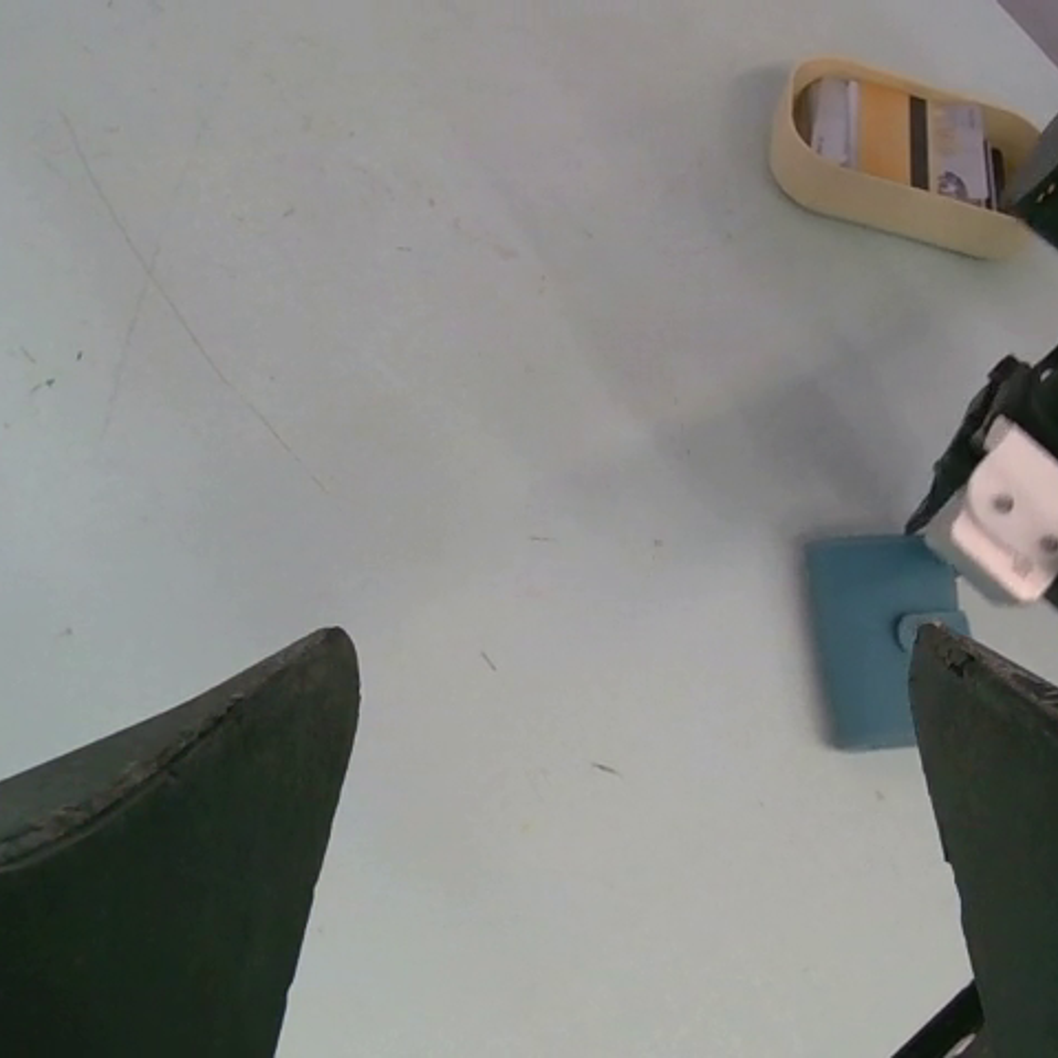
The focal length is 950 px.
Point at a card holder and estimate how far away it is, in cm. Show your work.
Location: (871, 640)
Edge pixels: (877, 537), (903, 747)
Size in pixels = √((903 − 877)² + (747 − 537)²) = 212 px
Real size ≈ 10.7 cm
Depth = focal length × real size / size in pixels = 950 × 10.7 / 212 = 47.9 cm
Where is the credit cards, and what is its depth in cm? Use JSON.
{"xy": [904, 128], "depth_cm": 60.4}
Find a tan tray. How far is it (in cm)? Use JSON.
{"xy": [871, 203], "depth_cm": 58.0}
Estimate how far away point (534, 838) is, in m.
0.404
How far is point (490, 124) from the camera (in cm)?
56.4
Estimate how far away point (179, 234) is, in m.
0.481
